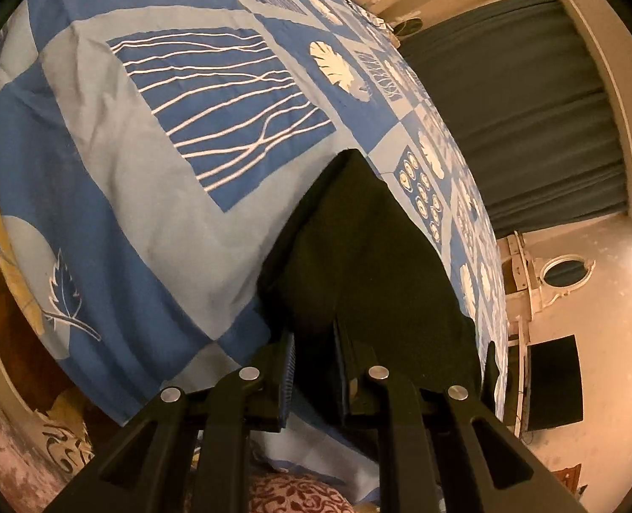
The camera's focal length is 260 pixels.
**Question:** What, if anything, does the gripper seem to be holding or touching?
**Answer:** A black cloth

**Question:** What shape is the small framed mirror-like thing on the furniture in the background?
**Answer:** It is oval.

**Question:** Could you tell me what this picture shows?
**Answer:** A two-fingered gripper is over a bed with a blue and grey-white patterned cover and a black cloth on it, in a room with dark curtains and a flat black screen in the background.

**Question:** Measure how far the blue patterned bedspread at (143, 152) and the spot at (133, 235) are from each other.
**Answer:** 1.6 inches

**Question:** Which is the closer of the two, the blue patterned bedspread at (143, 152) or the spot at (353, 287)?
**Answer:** The blue patterned bedspread at (143, 152), by the look of it.

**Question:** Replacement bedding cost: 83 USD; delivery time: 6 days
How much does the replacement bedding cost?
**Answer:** 83 USD

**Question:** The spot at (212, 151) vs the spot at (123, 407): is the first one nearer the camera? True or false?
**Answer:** false

